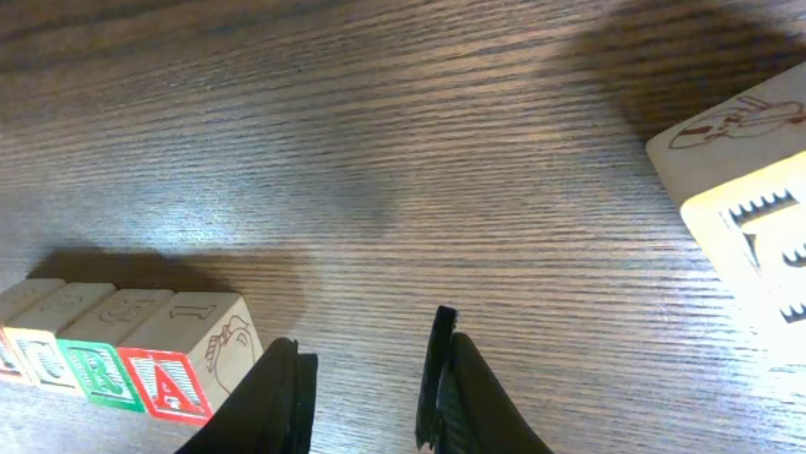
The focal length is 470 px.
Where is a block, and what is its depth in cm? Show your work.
Pixel: (191, 352)
Edges: (143, 401), (247, 309)
Apparent size = sqrt((247 - 143)**2 + (401 - 309)**2) = 139 px
Actual size ~ 4.4 cm
Distance = focal length * actual size / apparent size = 470 * 4.4 / 139 = 14.9 cm
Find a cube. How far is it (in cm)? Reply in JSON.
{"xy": [31, 331], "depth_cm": 16.5}
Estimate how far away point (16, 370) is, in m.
0.182
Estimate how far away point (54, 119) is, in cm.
15.9
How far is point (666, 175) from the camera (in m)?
0.082
